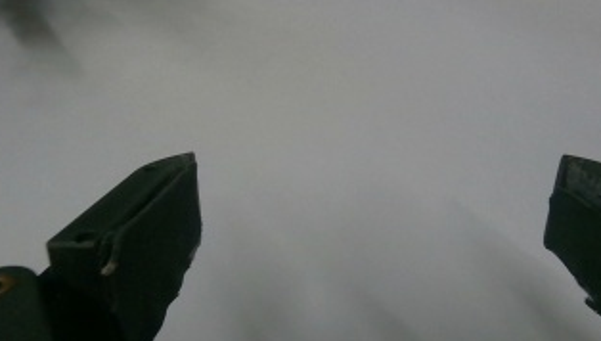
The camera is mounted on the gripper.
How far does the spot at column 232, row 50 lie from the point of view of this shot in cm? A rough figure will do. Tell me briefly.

25 centimeters or so.

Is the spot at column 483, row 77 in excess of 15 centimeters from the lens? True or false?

true

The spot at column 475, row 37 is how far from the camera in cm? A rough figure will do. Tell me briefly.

The spot at column 475, row 37 sits about 25 centimeters away.

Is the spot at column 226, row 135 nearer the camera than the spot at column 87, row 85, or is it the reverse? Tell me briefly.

Pretty sure it's the spot at column 226, row 135.

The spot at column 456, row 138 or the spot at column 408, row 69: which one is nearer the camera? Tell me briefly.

Looks like the spot at column 456, row 138.

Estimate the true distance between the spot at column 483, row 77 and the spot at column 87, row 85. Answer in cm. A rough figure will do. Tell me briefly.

Best guess: 22 centimeters.

